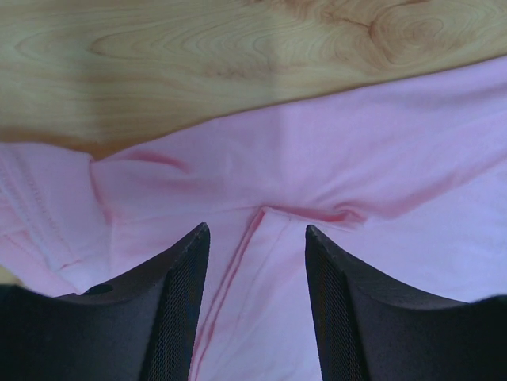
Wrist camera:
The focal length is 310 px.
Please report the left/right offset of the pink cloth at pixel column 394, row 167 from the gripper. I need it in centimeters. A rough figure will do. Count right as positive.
11

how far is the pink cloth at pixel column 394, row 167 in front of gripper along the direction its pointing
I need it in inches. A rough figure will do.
4

